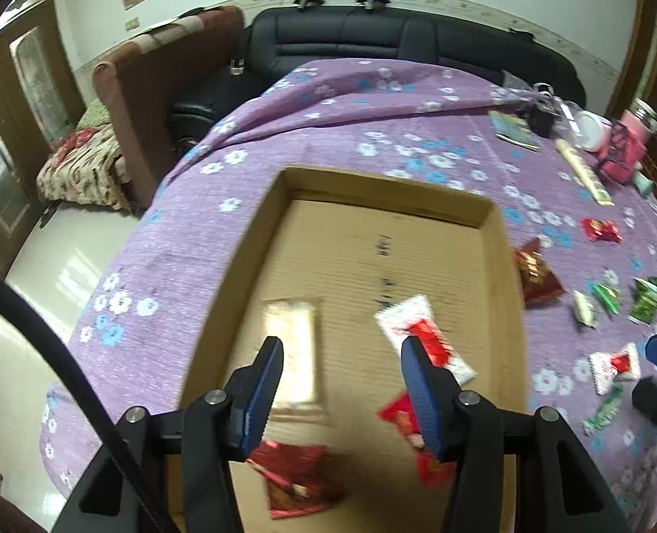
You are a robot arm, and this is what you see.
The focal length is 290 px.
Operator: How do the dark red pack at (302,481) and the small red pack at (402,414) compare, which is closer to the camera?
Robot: dark red pack
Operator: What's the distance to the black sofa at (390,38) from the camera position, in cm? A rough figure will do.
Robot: 98
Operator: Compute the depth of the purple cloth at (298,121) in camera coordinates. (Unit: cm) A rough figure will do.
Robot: 34
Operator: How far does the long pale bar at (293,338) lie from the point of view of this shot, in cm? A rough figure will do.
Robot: 18
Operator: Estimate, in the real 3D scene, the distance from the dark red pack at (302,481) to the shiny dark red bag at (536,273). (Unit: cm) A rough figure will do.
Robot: 23
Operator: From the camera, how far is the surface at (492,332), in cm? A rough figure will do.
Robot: 19
